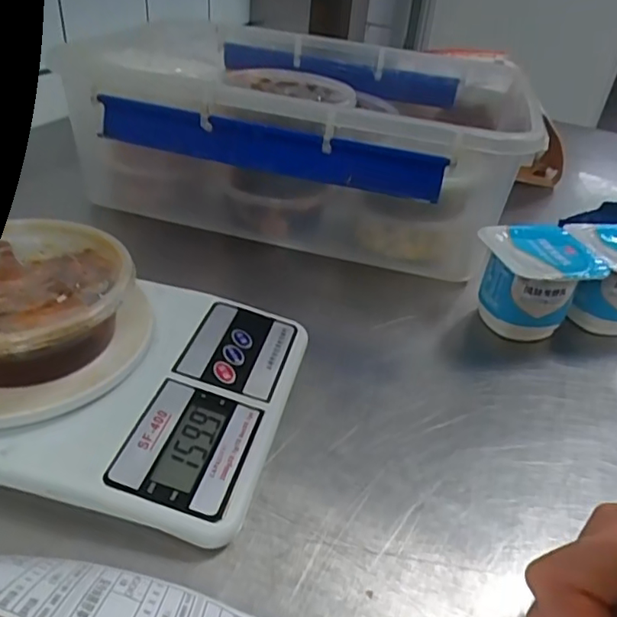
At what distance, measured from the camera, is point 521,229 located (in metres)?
0.387

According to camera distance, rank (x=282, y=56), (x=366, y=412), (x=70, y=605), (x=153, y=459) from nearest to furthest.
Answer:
(x=70, y=605)
(x=153, y=459)
(x=366, y=412)
(x=282, y=56)

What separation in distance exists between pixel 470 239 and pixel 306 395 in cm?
17.9

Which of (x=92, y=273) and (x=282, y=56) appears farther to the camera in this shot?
(x=282, y=56)

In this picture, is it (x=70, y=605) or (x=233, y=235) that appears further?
(x=233, y=235)

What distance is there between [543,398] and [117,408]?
24.6 centimetres

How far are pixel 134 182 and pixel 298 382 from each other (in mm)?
242

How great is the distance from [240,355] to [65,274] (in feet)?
0.333

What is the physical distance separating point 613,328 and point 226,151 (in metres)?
0.302

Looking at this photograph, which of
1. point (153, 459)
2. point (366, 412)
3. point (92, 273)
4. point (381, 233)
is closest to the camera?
point (153, 459)

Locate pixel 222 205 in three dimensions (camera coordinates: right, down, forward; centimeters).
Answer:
(-7.0, -8.3, 44.9)

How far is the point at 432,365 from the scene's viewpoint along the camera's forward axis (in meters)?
0.357

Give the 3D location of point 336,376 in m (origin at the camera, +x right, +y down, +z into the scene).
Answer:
(0.017, 0.042, 0.343)

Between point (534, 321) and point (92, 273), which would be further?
point (534, 321)

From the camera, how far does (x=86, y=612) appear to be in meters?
0.182

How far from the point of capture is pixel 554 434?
316 millimetres

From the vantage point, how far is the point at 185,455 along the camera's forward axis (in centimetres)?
26.1

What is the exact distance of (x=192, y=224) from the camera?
0.462m

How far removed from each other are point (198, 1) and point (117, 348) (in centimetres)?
73.1

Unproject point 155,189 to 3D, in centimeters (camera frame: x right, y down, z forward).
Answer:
(-12.7, -9.8, 45.8)

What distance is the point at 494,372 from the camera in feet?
1.164

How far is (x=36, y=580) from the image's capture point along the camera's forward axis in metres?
0.187

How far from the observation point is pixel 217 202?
44.9 centimetres
